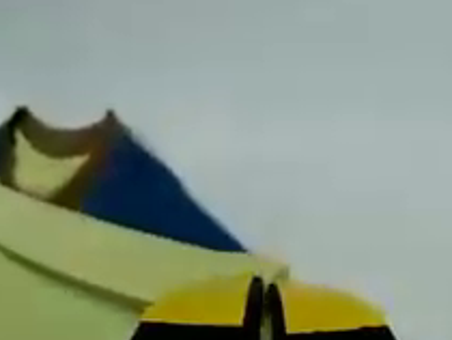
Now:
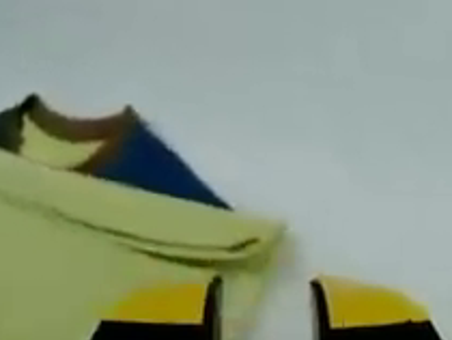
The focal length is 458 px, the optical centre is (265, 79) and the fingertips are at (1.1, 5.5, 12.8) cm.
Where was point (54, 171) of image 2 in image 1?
[33, 198]
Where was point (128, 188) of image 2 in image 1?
[107, 211]
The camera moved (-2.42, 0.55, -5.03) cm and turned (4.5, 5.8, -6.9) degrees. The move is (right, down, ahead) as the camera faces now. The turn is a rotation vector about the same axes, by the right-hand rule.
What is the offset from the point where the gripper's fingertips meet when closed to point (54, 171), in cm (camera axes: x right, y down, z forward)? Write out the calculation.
Match in image 1: (33, 198)
Lens distortion: noticeable, but triangulation still works here
Without the rotation = (33, 198) rotated by (-4.5, -5.8, 6.9) degrees = (-51, 211)
Parallax in x = -51 - 54 = -105 px
Pixels from centre = -51 - 265 = -316 px
Depth = (focal length · move right - pixels from centre · move ahead) / parallax = (458 · (-2.42) - (-316) · (-5.03)) / (-105) = (-1108.36 - 1589.48) / (-105) = -2697.84 / (-105) = 25.7 cm
Right of the camera ≈ -13.0 cm
Down from the camera ≈ 5.7 cm
From the fingertips = (right, down, depth) - fingertips = (-13.0, 5.7, 25.7) - (1.1, 5.5, 12.8) = (-14.1, 0.2, 12.9) cm
Between the fingers? no
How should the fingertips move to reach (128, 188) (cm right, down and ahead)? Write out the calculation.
Match in image 1: (107, 211)
Lens distortion: noticeable, but triangulation still works here
Without the rotation = (107, 211) rotated by (-4.5, -5.8, 6.9) degrees = (30, 233)
Parallax in x = 30 - 128 = -98 px
Pixels from centre = 30 - 265 = -235 px
Depth = (focal length · move right - pixels from centre · move ahead) / parallax = (458 · (-2.42) - (-235) · (-5.03)) / (-98) = (-1108.36 - 1182.05) / (-98) = -2290.41 / (-98) = 23.4 cm
Right of the camera ≈ -7.4 cm
Down from the camera ≈ 5.9 cm
From the fingertips = (right, down, depth) - fingertips = (-7.4, 5.9, 23.4) - (1.1, 5.5, 12.8) = (-8.5, 0.4, 10.6) cm
Between the fingers? no
